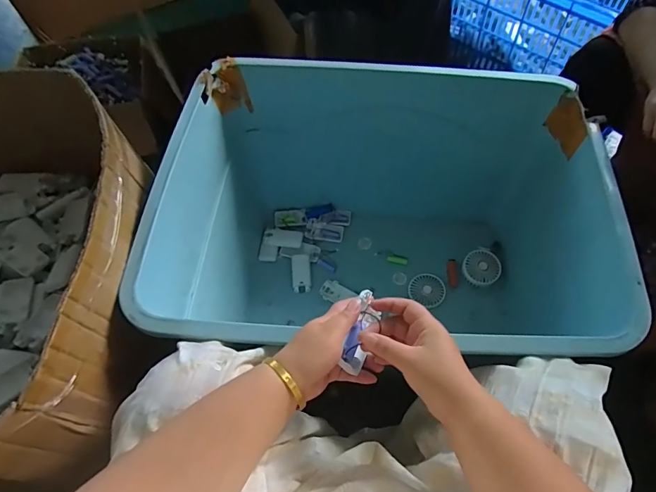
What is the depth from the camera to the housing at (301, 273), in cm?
99.6
